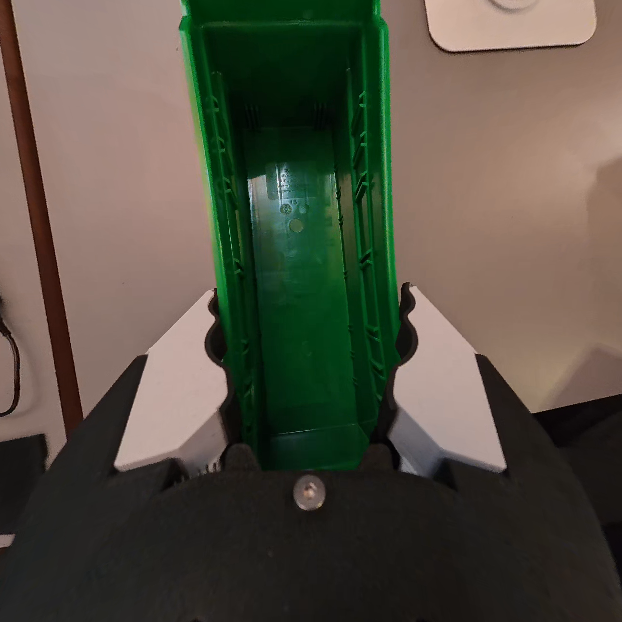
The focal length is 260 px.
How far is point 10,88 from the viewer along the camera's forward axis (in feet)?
0.873

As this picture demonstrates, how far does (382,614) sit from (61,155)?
412 millimetres

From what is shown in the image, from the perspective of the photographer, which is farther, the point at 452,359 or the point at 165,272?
the point at 165,272

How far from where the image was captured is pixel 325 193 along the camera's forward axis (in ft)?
0.735

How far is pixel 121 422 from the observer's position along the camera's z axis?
0.215 ft

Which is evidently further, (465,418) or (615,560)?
(615,560)

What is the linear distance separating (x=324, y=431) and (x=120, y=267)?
266 millimetres

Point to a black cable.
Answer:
(17,369)

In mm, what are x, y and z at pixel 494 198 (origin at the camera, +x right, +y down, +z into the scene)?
(227, -139, 323)

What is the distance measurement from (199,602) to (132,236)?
0.321m

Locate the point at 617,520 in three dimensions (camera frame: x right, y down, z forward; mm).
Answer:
(394, 269, 335)

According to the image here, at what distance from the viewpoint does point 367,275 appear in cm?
17.7

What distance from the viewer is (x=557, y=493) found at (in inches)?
2.06

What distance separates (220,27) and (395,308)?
192 millimetres

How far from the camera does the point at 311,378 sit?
22.1 cm

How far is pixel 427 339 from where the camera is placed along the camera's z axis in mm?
92

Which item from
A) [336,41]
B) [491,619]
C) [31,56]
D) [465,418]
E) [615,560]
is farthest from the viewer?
[615,560]

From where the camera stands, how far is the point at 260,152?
0.223 metres

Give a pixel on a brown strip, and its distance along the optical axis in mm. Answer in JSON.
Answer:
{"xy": [37, 201], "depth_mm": 268}
